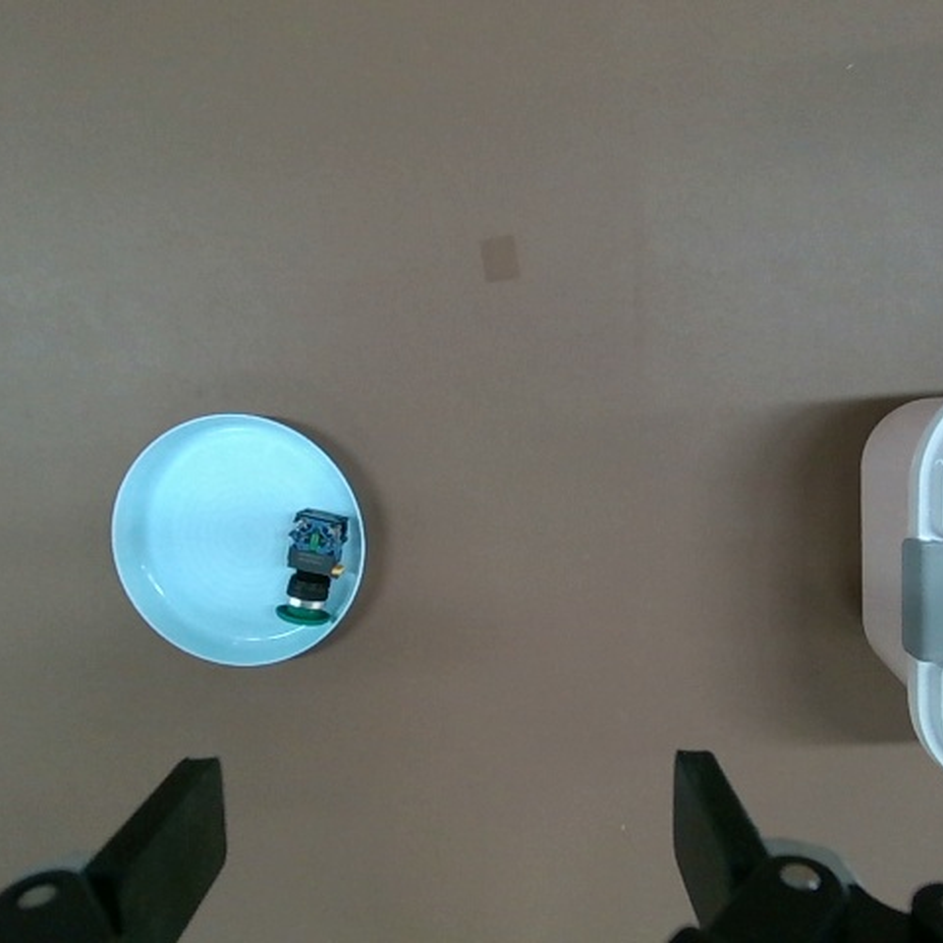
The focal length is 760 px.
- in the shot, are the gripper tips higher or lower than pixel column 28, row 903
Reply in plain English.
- In the shot, the gripper tips appear higher than pixel column 28, row 903.
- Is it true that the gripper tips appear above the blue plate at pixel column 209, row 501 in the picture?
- No.
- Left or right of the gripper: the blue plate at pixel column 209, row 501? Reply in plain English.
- Relative to the gripper, the blue plate at pixel column 209, row 501 is on the left.
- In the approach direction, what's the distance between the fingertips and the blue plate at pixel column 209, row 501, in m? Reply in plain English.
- For the fingertips to be even with the blue plate at pixel column 209, row 501, the arm must advance 0.399m.
